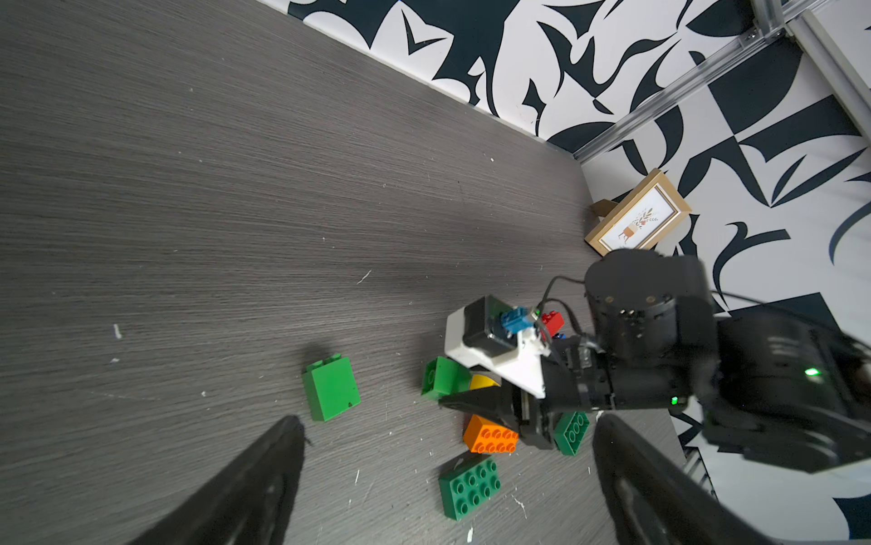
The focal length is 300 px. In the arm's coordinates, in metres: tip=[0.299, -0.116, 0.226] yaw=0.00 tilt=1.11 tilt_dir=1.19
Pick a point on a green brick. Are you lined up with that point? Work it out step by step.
Green brick: pixel (328, 377)
Spot straight below the gripper: (287, 441)
Gap right in the picture: about 0.014 m
Gap up in the picture: about 0.042 m
Picture right, in the arm's axes = (cos(yaw), sin(yaw)) = (cos(0.00), sin(0.00)) = (1.000, 0.000)
Picture up, in the arm's axes = (-sin(yaw), cos(yaw)) = (0.000, 1.000)
Move = gap right * picture right + gap up * picture up = 0.014 * (1.000, 0.000) + 0.042 * (0.000, 1.000) = (0.014, 0.042) m
Goal = tip + move = (0.299, -0.116) + (0.014, 0.042) = (0.313, -0.074) m
Distance to move = sqrt(0.014^2 + 0.042^2) = 0.044 m
Lined up (within 0.02 m)? 0.044 >= 0.02, so no
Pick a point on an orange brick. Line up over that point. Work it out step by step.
Orange brick: pixel (488, 438)
Spot straight below the gripper: (287, 441)
Gap right in the picture: about 0.192 m
Gap up in the picture: about 0.003 m
Picture right, in the arm's axes = (cos(yaw), sin(yaw)) = (cos(0.00), sin(0.00)) = (1.000, 0.000)
Picture up, in the arm's axes = (-sin(yaw), cos(yaw)) = (0.000, 1.000)
Move = gap right * picture right + gap up * picture up = 0.192 * (1.000, 0.000) + 0.003 * (0.000, 1.000) = (0.192, 0.003) m
Goal = tip + move = (0.299, -0.116) + (0.192, 0.003) = (0.491, -0.113) m
Distance to move = sqrt(0.192^2 + 0.003^2) = 0.192 m
Lined up before moving (within 0.02 m)? 0.192 >= 0.02, so no
